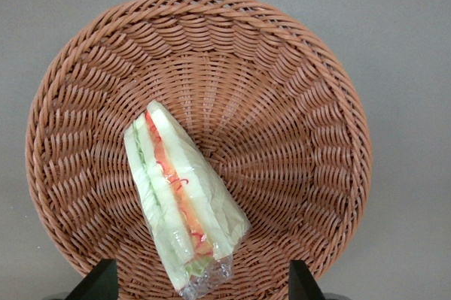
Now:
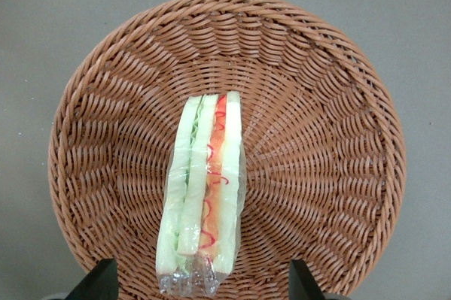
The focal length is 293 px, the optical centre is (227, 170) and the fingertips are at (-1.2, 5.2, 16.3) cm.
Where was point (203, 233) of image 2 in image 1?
[191, 236]
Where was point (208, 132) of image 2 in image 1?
[151, 152]
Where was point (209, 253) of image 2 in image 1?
[204, 248]
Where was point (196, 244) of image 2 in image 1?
[190, 250]
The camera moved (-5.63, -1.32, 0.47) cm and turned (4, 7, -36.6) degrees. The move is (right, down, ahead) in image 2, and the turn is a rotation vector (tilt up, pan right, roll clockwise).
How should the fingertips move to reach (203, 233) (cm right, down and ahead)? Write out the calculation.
In image 1: (191, 236)
Lens distortion: small
Corrected for the turn = (191, 236) rotated by (-4, -7, 36.6) degrees = (115, 211)
Parallax in x = 115 − 203 = -88 px
Pixels from centre = 115 − 227 = -112 px
Depth = (focal length × move right − pixels from centre × move ahead) ÷ parallax = (293 × (-5.63) − (-112) × 0.47) ÷ (-88) = (-1649.59 − (-52.64)) ÷ (-88) = -1596.95 ÷ (-88) = 18.1 cm
Right of the camera = (x − centre x) × depth ÷ focal length = (203 − 227) × 18.1 ÷ 293 = -1.5 cm
Down from the camera = (y − centre y) × depth ÷ focal length = (233 − 170) × 18.1 ÷ 293 = 3.9 cm
Offset = (right, down, depth) − fingertips = (-1.5, 3.9, 18.1) − (-1.2, 5.2, 16.3) = (-0.3, -1.3, 1.8) cm
Between the fingers? no
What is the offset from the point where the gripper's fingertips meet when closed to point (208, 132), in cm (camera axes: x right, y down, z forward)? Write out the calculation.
In image 1: (151, 152)
Lens distortion: small
Corrected for the turn = (151, 152) rotated by (-4, -7, 36.6) degrees = (135, 117)
Parallax in x = 135 − 208 = -73 px
Pixels from centre = 135 − 227 = -92 px
Depth = (focal length × move right − pixels from centre × move ahead) ÷ parallax = (293 × (-5.63) − (-92) × 0.47) ÷ (-73) = (-1649.59 − (-43.24)) ÷ (-73) = -1606.35 ÷ (-73) = 22.0 cm
Right of the camera = (x − centre x) × depth ÷ focal length = (208 − 227) × 22.0 ÷ 293 = -1.4 cm
Down from the camera = (y − centre y) × depth ÷ focal length = (132 − 170) × 22.0 ÷ 293 = -2.9 cm
Offset = (right, down, depth) − fingertips = (-1.4, -2.9, 22.0) − (-1.2, 5.2, 16.3) = (-0.2, -8.1, 5.7) cm
Between the fingers? no
